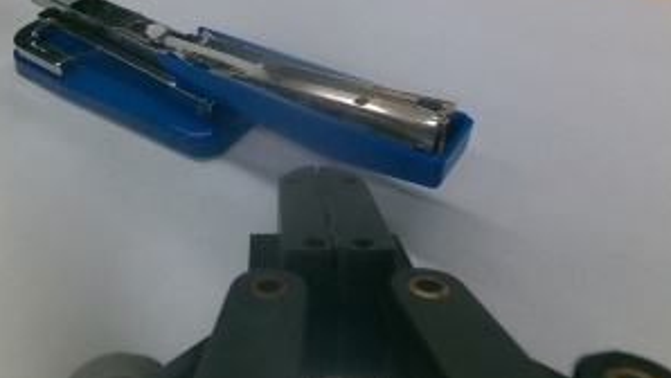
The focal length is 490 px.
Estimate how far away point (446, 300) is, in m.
0.064
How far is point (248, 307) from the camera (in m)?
0.063
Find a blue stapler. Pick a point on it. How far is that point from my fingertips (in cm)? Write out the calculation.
Where the fingertips would meet: at (312, 205), depth ≈ 11.2 cm
Blue stapler: at (192, 86), depth ≈ 18.5 cm
Ahead = object depth − fingertip depth = 18.5 − 11.2 = 7.3 cm
Right of the fingertips ≈ -4.0 cm
Down from the fingertips ≈ -4.1 cm
Total distance = √(ahead² + right² + down²) = √(7.3² + (-4.0)² + (-4.1)²) = 9.3 cm
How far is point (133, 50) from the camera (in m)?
0.202
